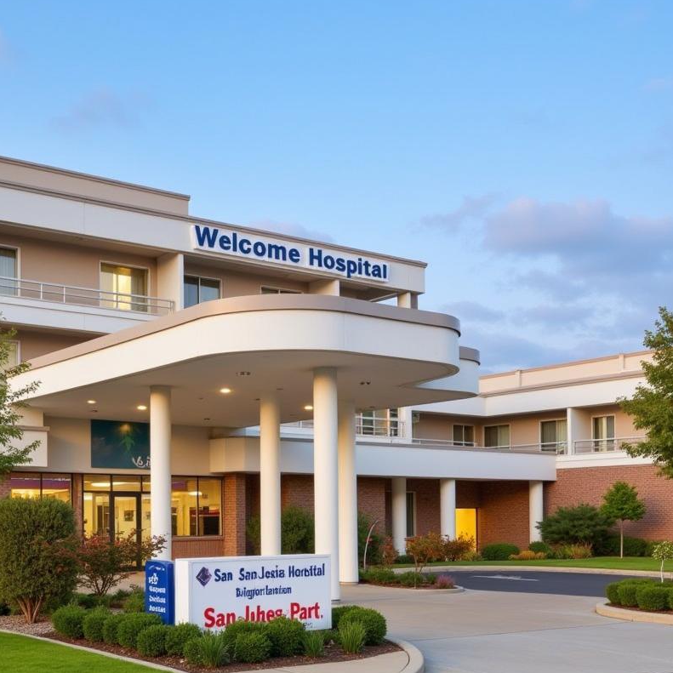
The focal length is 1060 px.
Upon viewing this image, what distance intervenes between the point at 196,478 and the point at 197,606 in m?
23.8

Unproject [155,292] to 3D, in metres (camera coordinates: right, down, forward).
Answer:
(-6.77, -1.65, 39.35)

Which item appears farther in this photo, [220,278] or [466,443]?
[466,443]

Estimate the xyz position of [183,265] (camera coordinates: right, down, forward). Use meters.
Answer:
(-5.70, -2.66, 39.23)

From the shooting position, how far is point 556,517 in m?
47.5

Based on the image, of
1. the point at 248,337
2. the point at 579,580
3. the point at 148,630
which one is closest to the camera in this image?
the point at 148,630

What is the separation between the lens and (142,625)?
1411cm

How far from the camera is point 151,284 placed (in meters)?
39.4

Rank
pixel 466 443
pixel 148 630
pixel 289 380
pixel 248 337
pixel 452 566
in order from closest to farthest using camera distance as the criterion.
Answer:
pixel 148 630 < pixel 248 337 < pixel 289 380 < pixel 452 566 < pixel 466 443

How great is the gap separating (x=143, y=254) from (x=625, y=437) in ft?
84.8

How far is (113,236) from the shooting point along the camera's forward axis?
37022 millimetres

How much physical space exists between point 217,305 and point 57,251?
18.3 meters

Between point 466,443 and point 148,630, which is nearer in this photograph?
point 148,630

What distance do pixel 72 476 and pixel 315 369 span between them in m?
15.2

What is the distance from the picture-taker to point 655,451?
21.4 metres

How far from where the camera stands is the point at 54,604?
17.6m

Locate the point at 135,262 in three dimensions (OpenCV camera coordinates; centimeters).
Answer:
(-747, -275, 3917)

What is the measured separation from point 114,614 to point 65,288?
23440 millimetres

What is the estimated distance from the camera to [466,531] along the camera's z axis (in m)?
52.3

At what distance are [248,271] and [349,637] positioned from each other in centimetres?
2888

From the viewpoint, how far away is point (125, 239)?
37.3 m

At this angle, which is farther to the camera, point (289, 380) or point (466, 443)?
point (466, 443)

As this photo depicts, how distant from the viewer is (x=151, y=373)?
23.8m
